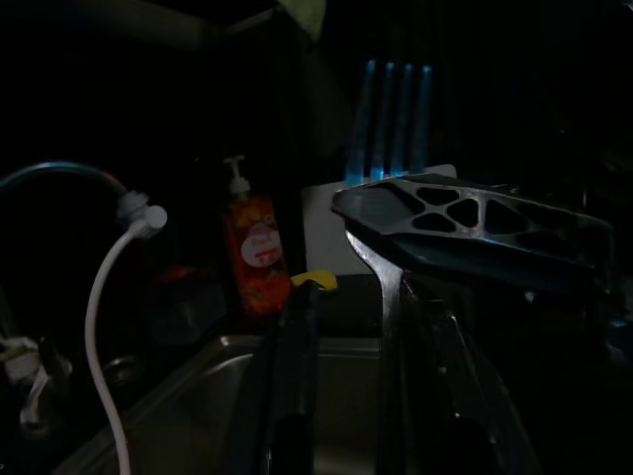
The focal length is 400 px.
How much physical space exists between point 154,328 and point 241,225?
0.206m

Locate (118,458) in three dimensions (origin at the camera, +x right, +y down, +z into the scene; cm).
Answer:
(-22.8, 25.2, 45.0)

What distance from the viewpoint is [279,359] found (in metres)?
0.076

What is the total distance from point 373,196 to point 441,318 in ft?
0.133

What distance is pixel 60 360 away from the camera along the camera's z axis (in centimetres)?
42.5

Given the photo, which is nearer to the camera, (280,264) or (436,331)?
(436,331)

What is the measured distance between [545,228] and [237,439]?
90 millimetres

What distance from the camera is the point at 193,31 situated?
2.283ft

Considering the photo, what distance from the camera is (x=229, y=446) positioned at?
0.205 ft

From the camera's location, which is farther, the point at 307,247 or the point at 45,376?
the point at 307,247

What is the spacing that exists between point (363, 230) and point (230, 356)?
22.26 inches

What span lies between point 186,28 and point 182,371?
22.42 inches

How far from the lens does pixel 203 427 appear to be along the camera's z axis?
1.862 ft

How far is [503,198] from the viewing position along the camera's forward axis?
10.5 cm

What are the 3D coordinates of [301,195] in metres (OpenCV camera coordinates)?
(-0.035, -0.087, 0.818)

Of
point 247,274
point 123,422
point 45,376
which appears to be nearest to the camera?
point 45,376

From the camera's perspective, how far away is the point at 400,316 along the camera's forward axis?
9.3cm

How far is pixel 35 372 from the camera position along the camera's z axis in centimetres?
41.9

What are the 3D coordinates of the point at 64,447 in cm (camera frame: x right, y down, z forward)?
(-27.4, 22.8, 42.8)

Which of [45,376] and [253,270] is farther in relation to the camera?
[253,270]

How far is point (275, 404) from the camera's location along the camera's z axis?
6.8 centimetres

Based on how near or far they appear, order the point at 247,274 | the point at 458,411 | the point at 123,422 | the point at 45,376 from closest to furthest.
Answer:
the point at 458,411
the point at 45,376
the point at 123,422
the point at 247,274
